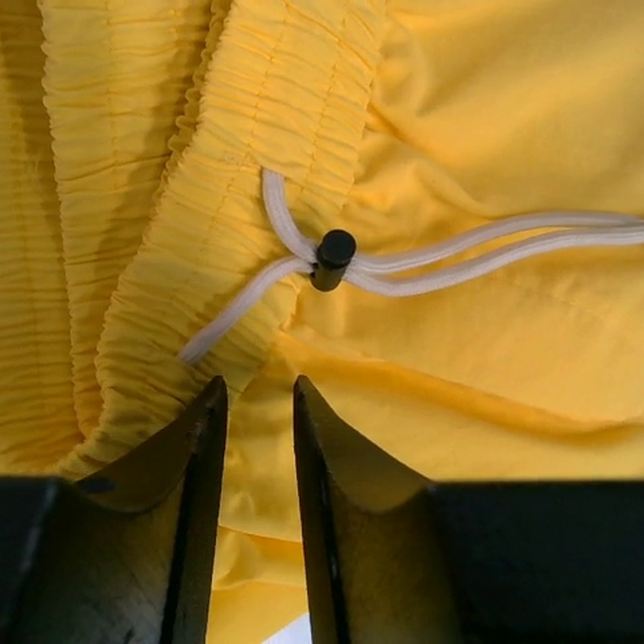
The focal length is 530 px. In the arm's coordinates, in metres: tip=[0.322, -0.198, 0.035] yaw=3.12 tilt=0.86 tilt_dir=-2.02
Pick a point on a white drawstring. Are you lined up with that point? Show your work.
White drawstring: at (597, 228)
Going straight down, the gripper lands at: (247, 385)
Error right in the picture ≈ 0.131 m
Error up in the picture ≈ 0.047 m
Picture right, in the arm's axes = (cos(yaw), sin(yaw)) = (cos(3.12), sin(3.12)) = (-1.000, 0.022)
Picture up, in the arm's axes = (-sin(yaw), cos(yaw)) = (-0.022, -1.000)
Move = error right · picture right + error up · picture up = 0.131 · (-1.000, 0.022) + 0.047 · (-0.022, -1.000) = (-0.132, -0.044) m
Target = tip + move = (0.322, -0.198) + (-0.132, -0.044) = (0.190, -0.242) m
Distance to move = √((-0.132)² + (-0.044)²) = 0.139 m
Lined up (within 0.02 m)? 0.139 ≥ 0.02, so no
